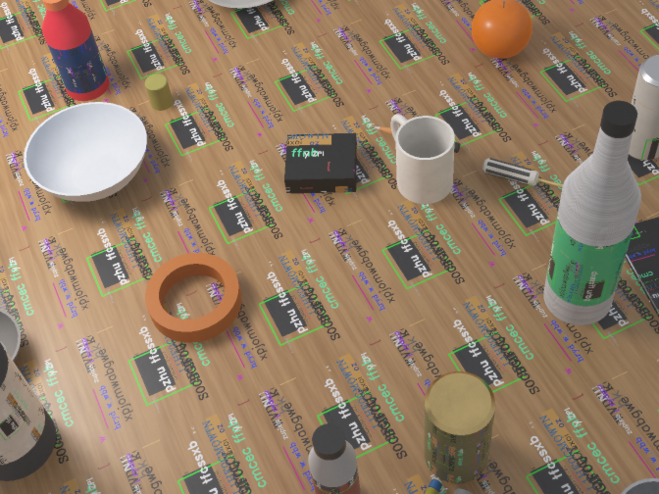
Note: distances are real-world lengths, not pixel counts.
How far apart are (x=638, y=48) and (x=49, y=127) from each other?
0.79m

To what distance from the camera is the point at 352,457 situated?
0.93 m

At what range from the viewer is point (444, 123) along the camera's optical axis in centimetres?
119.1

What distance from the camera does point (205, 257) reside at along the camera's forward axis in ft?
3.86

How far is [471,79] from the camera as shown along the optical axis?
1343mm

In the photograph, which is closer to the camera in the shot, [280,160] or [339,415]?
[339,415]

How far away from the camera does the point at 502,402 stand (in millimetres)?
1066

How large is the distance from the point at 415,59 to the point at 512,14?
0.14m

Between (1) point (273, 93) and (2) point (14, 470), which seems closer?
(2) point (14, 470)

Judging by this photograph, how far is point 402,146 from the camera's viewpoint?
1220 mm

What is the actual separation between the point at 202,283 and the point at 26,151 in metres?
0.29

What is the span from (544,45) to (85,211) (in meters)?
0.65

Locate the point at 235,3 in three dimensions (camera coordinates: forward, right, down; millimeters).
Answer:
(1457, -135, -352)

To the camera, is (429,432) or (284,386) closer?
(429,432)

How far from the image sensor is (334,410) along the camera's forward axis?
42.33 inches

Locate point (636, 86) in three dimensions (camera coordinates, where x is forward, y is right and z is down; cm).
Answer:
(116.8, 35.8, -18.6)

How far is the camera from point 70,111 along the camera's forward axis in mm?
1295
